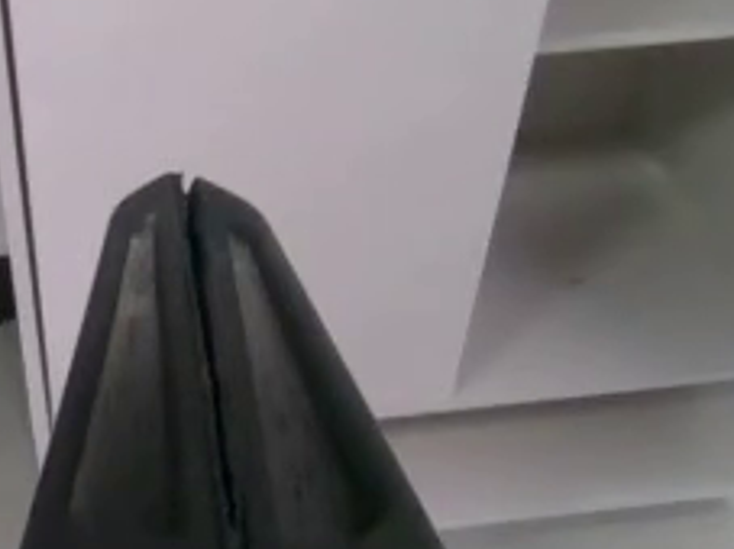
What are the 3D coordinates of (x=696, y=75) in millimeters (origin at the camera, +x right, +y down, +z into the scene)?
(221, -139, 810)

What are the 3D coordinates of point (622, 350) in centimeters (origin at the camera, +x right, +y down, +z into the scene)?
(15.3, 4.8, 72.4)

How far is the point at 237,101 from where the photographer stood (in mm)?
485

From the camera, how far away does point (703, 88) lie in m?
0.803

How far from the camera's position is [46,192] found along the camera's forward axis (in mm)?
484

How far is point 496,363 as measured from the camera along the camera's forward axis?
70.2 centimetres

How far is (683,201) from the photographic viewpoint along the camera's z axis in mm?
831

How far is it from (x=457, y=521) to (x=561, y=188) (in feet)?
0.853

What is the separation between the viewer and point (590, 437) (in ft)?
2.569

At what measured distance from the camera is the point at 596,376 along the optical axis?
704mm

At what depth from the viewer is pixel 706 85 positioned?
2.621 ft

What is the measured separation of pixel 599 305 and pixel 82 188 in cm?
38.9

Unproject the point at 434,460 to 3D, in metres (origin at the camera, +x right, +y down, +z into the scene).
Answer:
(0.042, 0.127, 0.758)

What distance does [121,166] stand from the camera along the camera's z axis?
1.599 feet
